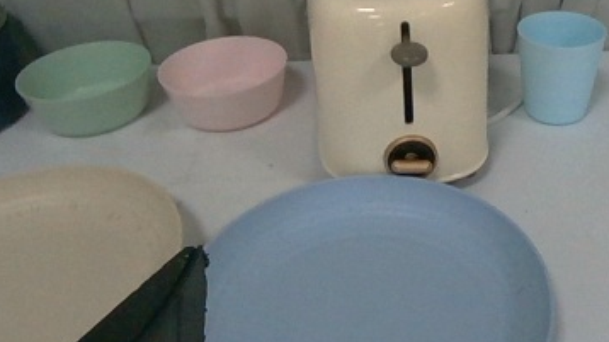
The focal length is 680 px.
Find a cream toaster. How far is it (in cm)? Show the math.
Pixel: (402, 43)
Edges: (312, 49), (487, 49)
Apparent size = 487 - 312 = 175 px
Real size ≈ 12.7 cm
Depth = focal length × real size / apparent size = 680 × 12.7 / 175 = 49.3 cm
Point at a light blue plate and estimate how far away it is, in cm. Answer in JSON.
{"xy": [383, 307], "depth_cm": 43.0}
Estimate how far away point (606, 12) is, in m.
0.701
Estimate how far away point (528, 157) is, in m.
0.572
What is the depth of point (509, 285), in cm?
43.5
